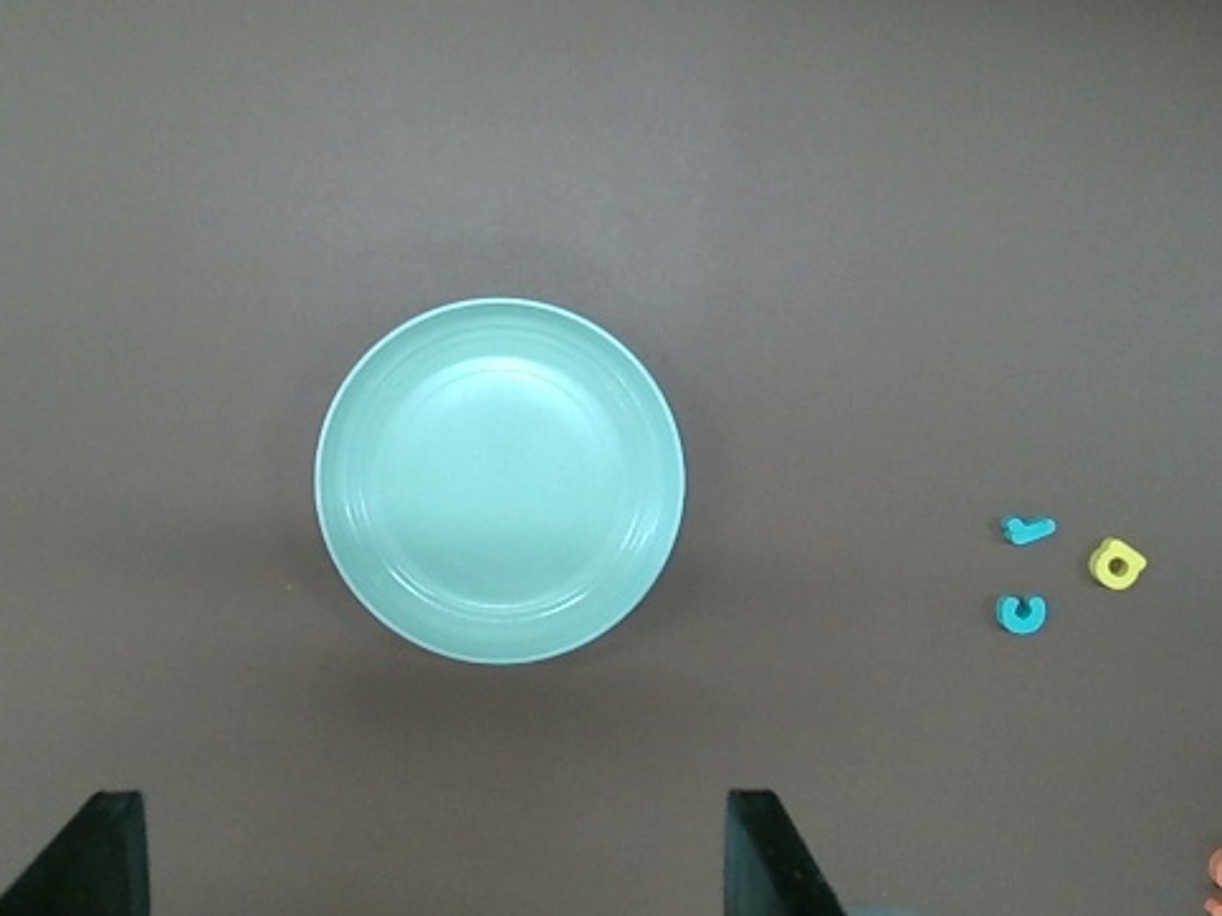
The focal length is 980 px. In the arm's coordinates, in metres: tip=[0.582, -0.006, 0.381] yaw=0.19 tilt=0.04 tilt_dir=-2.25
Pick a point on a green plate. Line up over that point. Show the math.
Green plate: pixel (502, 461)
Where the gripper would land: (502, 476)
Gap right in the image: about 0.000 m
Gap up in the image: about 0.008 m
Image right, in the arm's axes = (cos(yaw), sin(yaw)) = (cos(0.19), sin(0.19)) = (0.982, 0.189)
Image up, in the arm's axes = (-sin(yaw), cos(yaw)) = (-0.189, 0.982)
Move = gap right * image right + gap up * image up = 0.000 * (0.982, 0.189) + 0.008 * (-0.189, 0.982) = (-0.002, 0.008) m
Goal = tip + move = (0.582, -0.006) + (-0.002, 0.008) = (0.580, 0.002) m
Distance to move = sqrt((-0.002)^2 + 0.008^2) = 0.008 m
Lined up to begin with (within 0.02 m)? 0.008 < 0.02, so yes
